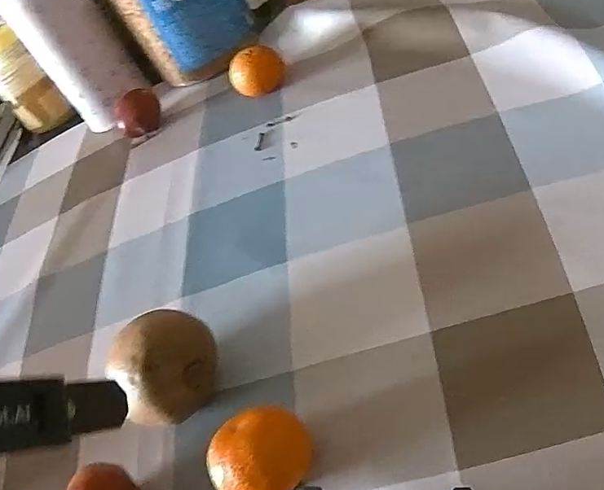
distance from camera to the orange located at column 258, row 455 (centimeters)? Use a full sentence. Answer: By my estimate, the orange located at column 258, row 455 is 21.3 cm from the camera.
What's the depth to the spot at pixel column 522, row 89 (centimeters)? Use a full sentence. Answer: The z-distance from the camera to the spot at pixel column 522, row 89 is 32.7 cm.
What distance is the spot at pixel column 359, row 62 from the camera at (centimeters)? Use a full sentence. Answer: The depth at the spot at pixel column 359, row 62 is 40.4 cm.
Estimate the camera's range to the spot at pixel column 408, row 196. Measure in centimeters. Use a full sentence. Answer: The camera sees the spot at pixel column 408, row 196 at a depth of 30.7 cm.
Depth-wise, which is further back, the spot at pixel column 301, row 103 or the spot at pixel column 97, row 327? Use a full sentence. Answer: Of the spot at pixel column 301, row 103 and the spot at pixel column 97, row 327, the more remote from the camera is the spot at pixel column 301, row 103.
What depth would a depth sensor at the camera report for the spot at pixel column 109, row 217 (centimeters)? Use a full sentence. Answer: The spot at pixel column 109, row 217 sits 40.9 cm from the camera.
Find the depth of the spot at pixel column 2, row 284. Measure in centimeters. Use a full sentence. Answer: By my estimate, the spot at pixel column 2, row 284 is 42.6 cm from the camera.
